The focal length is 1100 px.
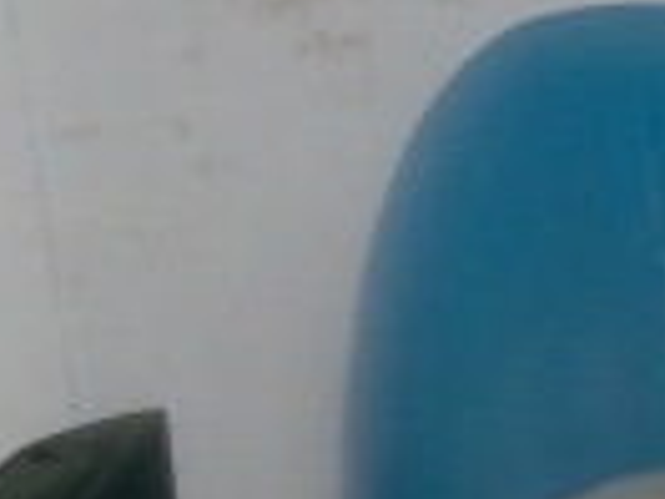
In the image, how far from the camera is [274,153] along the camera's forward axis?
246 mm

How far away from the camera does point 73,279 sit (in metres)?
0.26

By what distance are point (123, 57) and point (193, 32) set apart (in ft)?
0.05

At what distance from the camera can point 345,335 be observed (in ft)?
0.81

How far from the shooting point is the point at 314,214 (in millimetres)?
245

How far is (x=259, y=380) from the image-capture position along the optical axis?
25.1cm

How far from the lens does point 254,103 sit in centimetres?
24.5

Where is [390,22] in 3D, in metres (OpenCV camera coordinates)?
(0.013, -0.047, 0.238)

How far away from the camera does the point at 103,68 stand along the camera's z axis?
25.1cm

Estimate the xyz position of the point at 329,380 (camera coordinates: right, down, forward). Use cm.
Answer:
(0.0, 3.0, 24.8)

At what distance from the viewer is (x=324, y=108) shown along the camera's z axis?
24.3cm

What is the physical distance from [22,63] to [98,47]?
17mm

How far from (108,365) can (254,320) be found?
0.04m

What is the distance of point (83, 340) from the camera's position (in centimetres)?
25.7

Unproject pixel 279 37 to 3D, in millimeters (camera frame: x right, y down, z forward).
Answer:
(-10, -44, 243)
